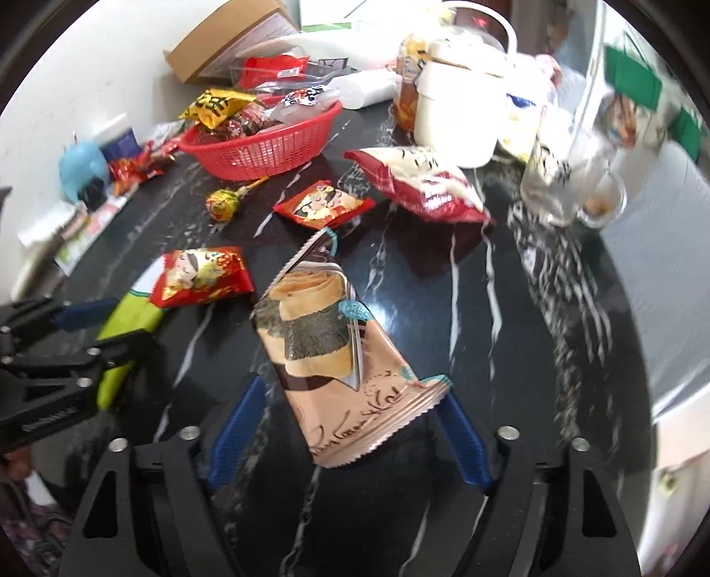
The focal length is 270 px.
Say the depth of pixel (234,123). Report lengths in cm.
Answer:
23.7 cm
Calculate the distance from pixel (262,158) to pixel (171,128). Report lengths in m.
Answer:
0.336 m
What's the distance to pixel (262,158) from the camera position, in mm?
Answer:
209 mm
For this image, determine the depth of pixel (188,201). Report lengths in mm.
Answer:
238 mm
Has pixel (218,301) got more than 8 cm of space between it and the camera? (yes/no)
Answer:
yes
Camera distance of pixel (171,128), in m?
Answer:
0.339 m
